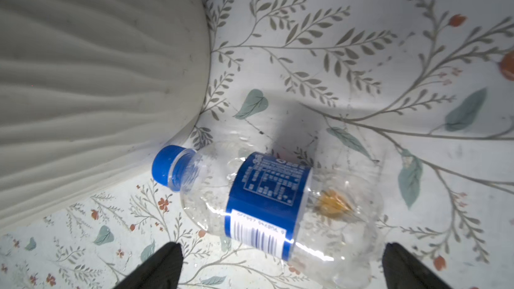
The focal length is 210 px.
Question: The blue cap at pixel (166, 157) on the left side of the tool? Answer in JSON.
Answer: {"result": true}

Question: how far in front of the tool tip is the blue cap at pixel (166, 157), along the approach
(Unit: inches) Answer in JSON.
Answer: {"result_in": 2.7}

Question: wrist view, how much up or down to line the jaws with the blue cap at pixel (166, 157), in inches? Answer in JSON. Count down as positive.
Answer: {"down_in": -0.2}

